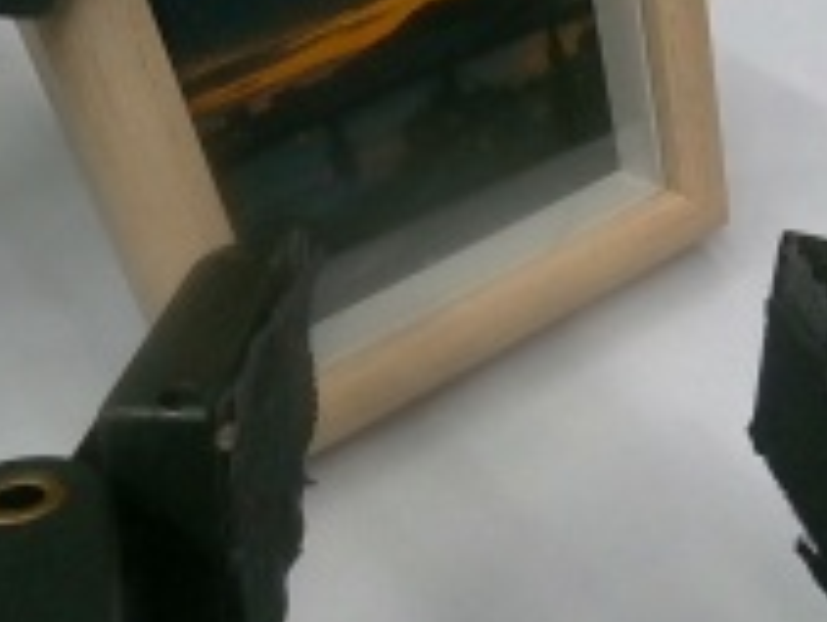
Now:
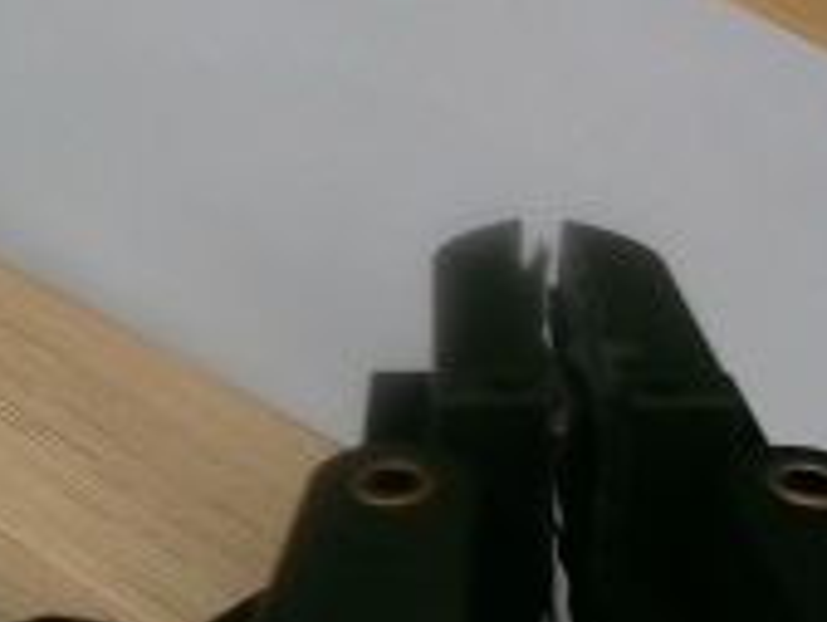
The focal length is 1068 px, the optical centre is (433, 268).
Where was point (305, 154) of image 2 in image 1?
out of view
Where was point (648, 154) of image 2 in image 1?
out of view
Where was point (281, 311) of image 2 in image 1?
hidden
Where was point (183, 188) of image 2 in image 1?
out of view
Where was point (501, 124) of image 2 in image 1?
out of view
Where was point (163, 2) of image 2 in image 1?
out of view
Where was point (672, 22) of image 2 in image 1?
out of view
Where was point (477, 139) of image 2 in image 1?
out of view
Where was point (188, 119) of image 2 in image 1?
out of view
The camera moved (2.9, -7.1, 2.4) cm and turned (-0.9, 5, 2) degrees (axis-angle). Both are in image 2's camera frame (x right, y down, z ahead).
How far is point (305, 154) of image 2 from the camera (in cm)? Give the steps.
Match in image 1: out of view, so can't triangulate
Depth by eye ≈ 29.9 cm
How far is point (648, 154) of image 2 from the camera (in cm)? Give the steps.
Match in image 1: out of view, so can't triangulate
Depth by eye ≈ 30.2 cm
